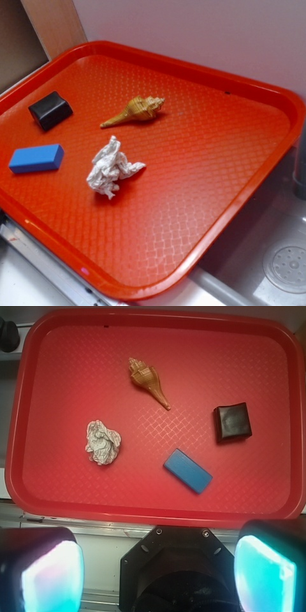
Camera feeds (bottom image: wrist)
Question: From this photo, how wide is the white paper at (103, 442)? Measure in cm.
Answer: 4.0 centimetres

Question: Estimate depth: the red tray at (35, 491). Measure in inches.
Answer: 11.6 inches

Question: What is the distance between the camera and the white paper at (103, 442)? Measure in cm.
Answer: 25.8 centimetres

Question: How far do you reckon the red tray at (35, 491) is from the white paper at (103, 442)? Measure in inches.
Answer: 5.2 inches

